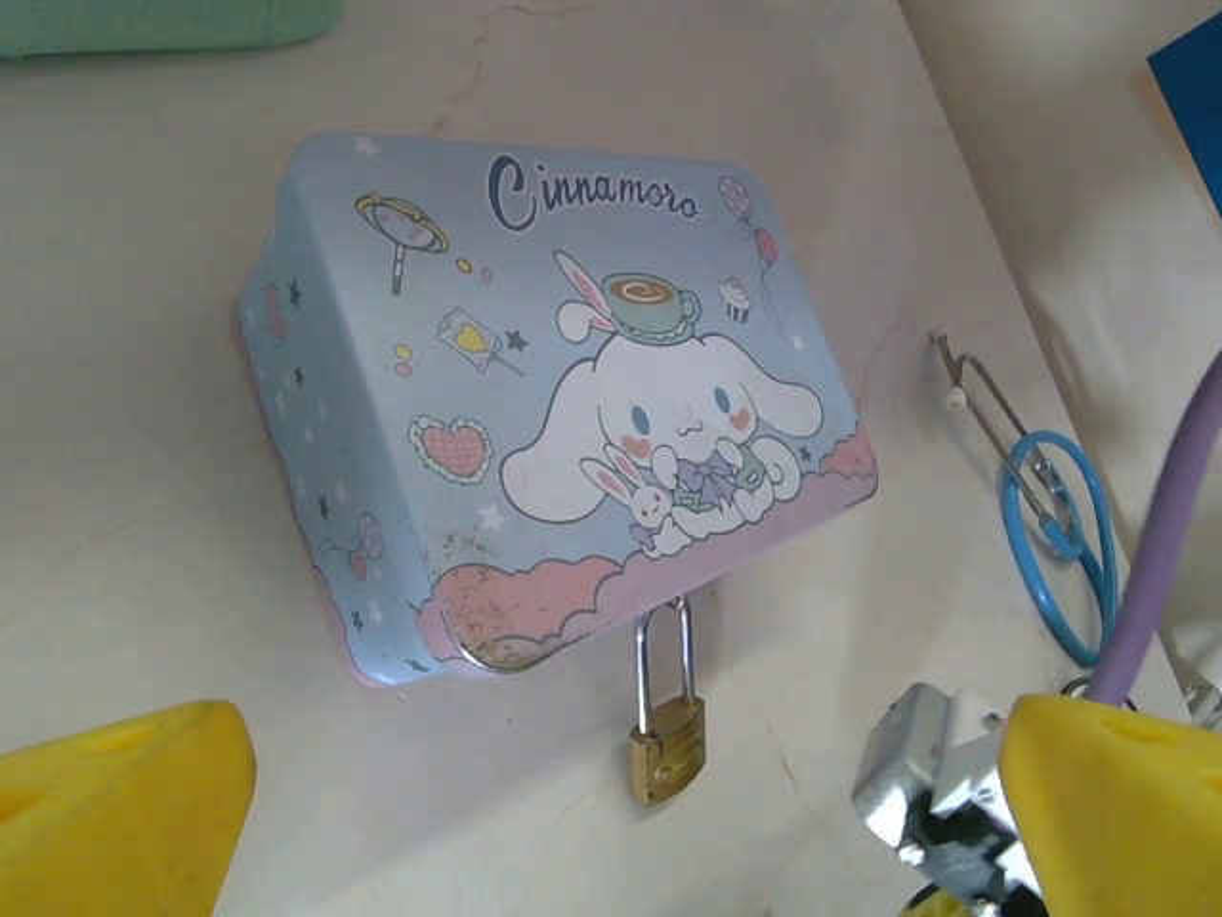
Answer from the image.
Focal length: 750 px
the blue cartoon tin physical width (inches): 5.0
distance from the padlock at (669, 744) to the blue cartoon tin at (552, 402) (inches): 4.8
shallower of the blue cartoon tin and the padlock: blue cartoon tin
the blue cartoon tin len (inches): 7.2
